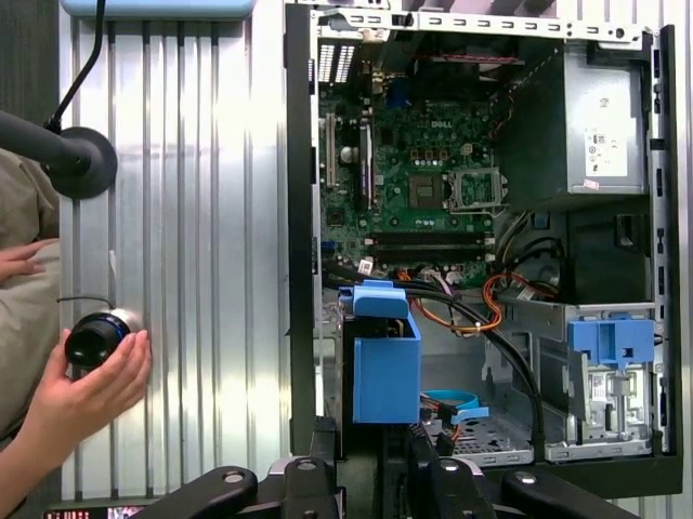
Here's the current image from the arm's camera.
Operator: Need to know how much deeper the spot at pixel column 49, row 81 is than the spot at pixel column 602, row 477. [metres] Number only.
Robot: 0.942
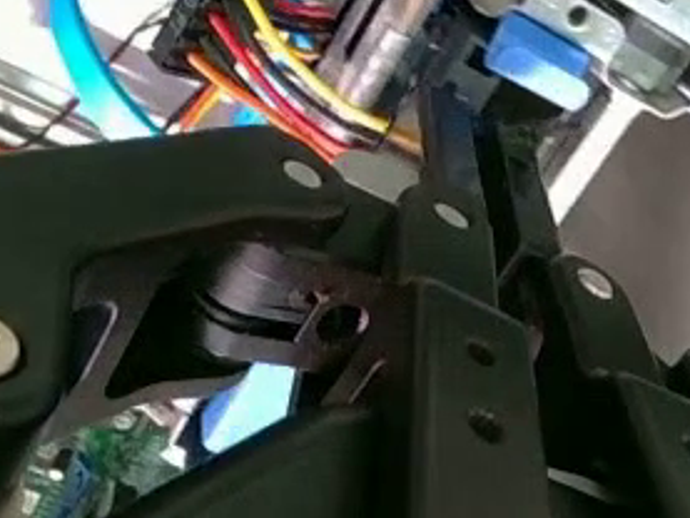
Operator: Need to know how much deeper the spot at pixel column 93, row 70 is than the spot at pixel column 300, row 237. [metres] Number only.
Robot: 0.045
